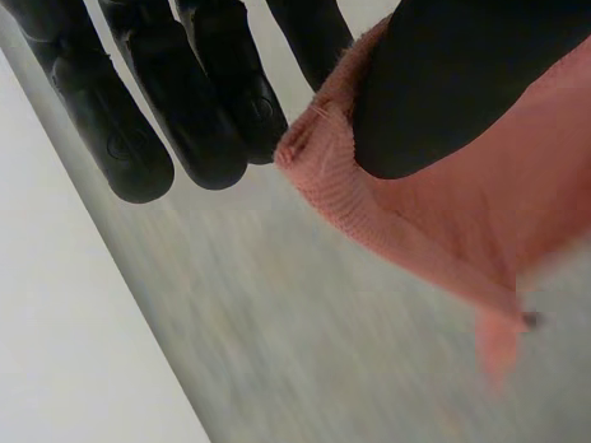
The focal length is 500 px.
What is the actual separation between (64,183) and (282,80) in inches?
12.76

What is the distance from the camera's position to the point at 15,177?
60.0cm

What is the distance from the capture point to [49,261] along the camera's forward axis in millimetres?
570

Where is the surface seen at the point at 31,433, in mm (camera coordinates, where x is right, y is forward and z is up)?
(-238, 447, -191)

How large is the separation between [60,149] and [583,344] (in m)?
0.70

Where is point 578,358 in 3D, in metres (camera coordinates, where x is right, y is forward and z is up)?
(0.315, 0.577, -0.152)

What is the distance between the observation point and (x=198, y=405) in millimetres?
627

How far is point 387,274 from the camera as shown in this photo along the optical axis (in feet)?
2.01

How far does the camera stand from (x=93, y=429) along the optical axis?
0.49 m

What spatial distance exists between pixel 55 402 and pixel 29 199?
0.833 feet

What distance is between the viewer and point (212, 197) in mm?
651

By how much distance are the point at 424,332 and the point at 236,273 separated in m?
0.24

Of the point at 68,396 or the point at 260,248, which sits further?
the point at 260,248

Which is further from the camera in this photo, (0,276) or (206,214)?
(206,214)

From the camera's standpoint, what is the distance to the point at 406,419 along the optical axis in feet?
1.96

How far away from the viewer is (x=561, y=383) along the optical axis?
0.58 m

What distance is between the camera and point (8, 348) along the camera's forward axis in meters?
0.48

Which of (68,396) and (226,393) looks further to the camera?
(226,393)

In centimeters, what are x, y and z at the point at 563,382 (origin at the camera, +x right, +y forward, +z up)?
(29.7, 57.7, -17.8)

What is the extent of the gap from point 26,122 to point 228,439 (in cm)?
49.7

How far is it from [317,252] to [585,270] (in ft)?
1.00
